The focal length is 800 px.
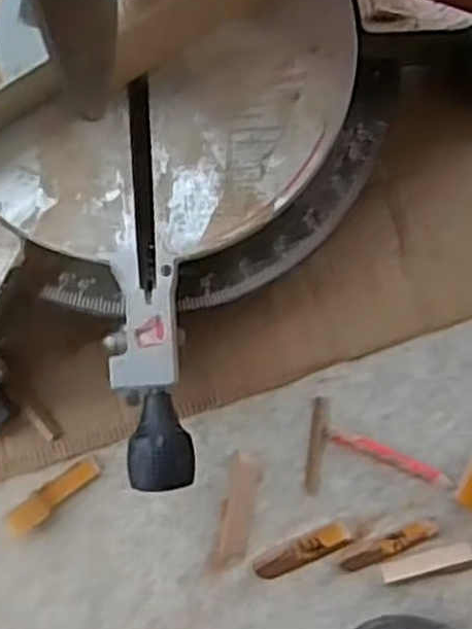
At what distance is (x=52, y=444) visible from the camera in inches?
21.50

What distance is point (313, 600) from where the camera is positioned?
0.550 metres

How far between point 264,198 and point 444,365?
0.596 feet

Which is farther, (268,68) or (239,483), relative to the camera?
(239,483)

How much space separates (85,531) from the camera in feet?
1.808

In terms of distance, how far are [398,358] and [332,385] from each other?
0.051 metres

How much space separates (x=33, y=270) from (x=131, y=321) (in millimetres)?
73

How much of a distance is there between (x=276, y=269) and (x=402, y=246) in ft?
0.339

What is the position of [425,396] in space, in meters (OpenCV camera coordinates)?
(0.130, 0.056, 0.552)

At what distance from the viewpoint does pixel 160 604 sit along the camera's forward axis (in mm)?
551

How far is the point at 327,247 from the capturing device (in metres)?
0.550

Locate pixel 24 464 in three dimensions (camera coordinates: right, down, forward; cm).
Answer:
(-14.4, 10.2, 54.8)

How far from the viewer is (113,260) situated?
47.4 centimetres

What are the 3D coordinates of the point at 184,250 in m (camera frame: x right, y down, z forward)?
(-0.030, -0.038, 0.473)

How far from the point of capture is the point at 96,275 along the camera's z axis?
503 mm

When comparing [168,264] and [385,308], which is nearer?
[168,264]

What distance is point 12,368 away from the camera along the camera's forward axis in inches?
21.31

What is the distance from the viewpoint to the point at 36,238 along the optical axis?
47.3 centimetres

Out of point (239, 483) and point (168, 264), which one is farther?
point (239, 483)

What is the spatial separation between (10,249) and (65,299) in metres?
0.049

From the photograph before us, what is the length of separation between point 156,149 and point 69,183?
0.055 meters
